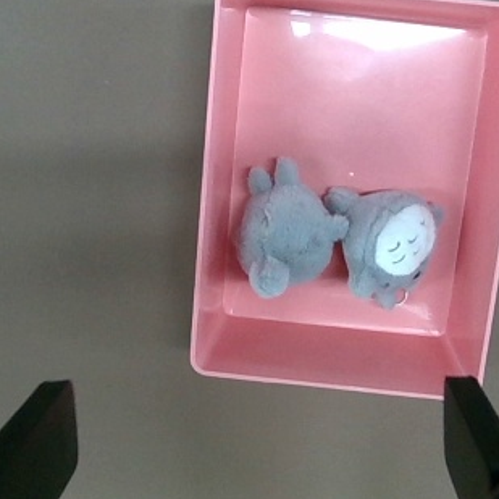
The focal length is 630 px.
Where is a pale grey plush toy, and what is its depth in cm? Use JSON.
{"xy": [391, 231], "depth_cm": 52.2}
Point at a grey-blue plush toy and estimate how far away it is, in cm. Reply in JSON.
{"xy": [288, 231], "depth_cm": 52.7}
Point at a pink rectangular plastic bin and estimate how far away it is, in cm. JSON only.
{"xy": [385, 89], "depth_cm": 57.1}
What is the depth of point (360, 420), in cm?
62.7
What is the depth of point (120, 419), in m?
0.64
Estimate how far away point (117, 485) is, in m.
0.65
